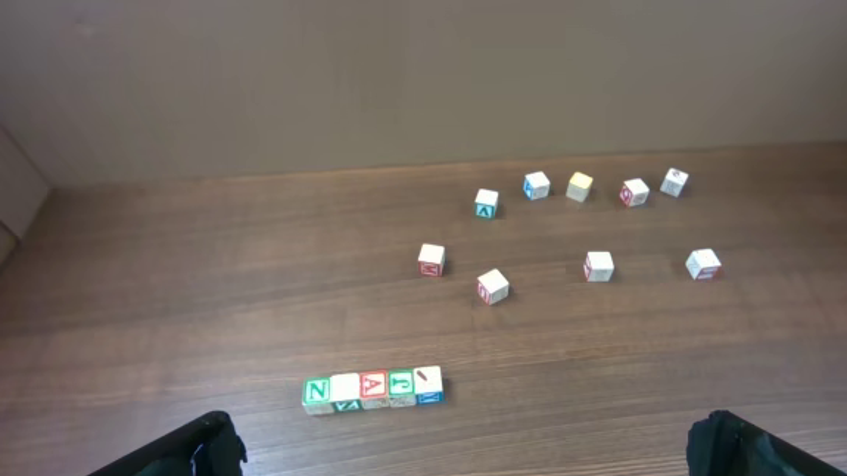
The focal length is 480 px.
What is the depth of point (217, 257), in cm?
66.3
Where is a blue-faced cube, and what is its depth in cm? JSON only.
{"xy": [486, 201], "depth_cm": 70.6}
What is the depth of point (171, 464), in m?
0.075
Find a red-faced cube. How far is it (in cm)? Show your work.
Position in the image: (374, 380)
Edges: (373, 372), (375, 409)
Apparent span = sqrt((375 - 373)^2 + (409 - 372)^2) = 37 px
True span ≈ 4.0 cm
Distance = focal length * true span / apparent span = 480 * 4.0 / 37 = 51.9 cm
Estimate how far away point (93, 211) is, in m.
0.713
